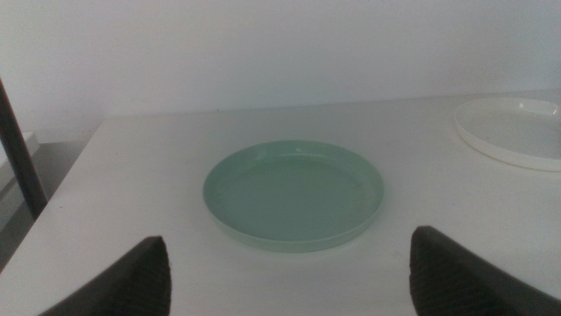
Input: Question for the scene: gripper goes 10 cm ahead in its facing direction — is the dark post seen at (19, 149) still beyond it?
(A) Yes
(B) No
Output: A
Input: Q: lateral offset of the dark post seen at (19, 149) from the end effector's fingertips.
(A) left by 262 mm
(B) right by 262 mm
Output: A
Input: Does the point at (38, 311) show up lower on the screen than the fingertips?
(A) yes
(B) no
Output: A
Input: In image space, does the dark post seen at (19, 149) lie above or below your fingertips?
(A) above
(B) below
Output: A
